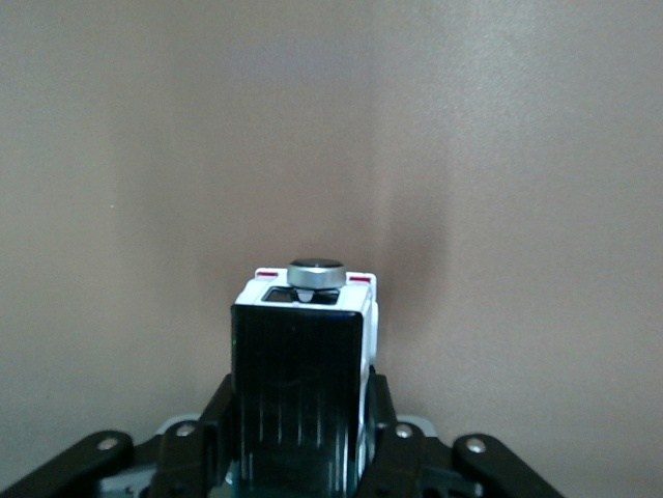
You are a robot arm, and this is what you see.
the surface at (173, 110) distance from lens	17.3 cm.
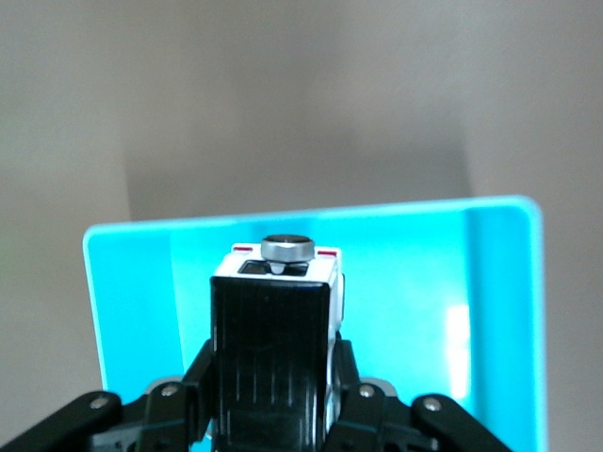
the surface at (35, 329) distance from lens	39.4 cm.
